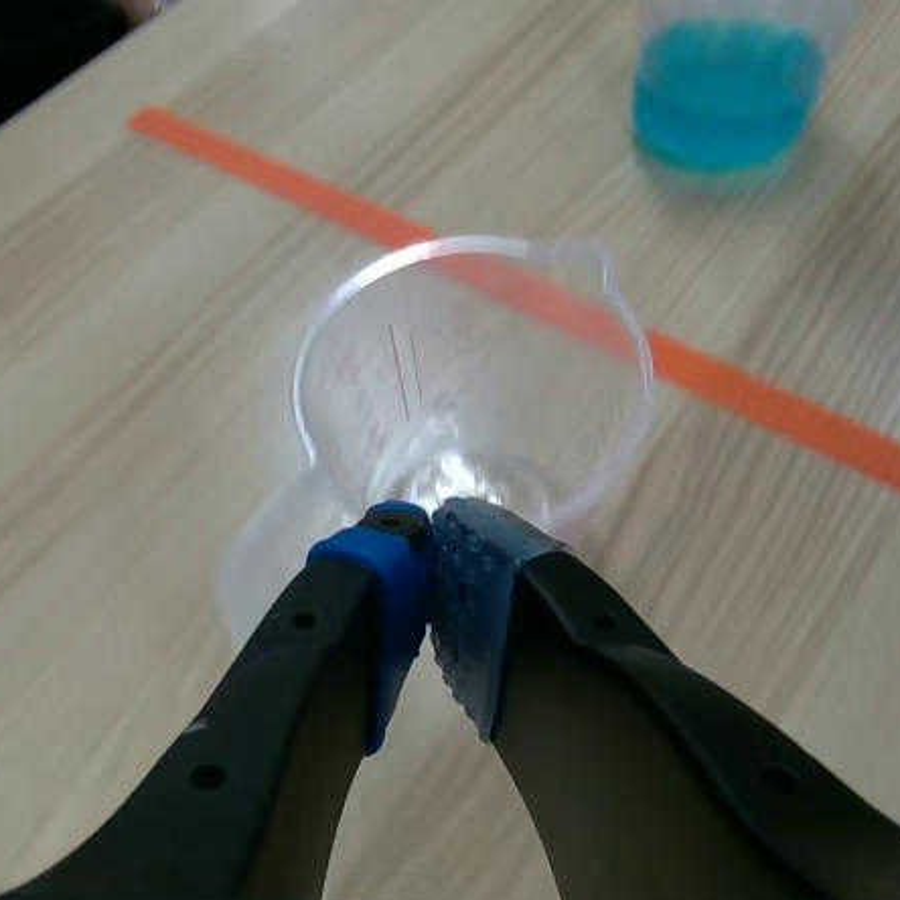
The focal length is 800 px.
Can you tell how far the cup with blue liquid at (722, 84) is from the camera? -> Its depth is about 32.0cm.
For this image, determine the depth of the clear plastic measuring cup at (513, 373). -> That's 31.4cm.
